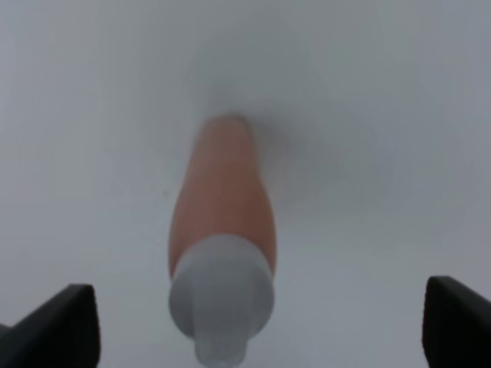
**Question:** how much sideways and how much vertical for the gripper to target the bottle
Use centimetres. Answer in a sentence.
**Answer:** Move 1.1 cm to the left and 0.5 cm up.

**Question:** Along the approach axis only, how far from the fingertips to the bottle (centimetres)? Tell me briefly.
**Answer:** 2.6 cm from the fingertips.

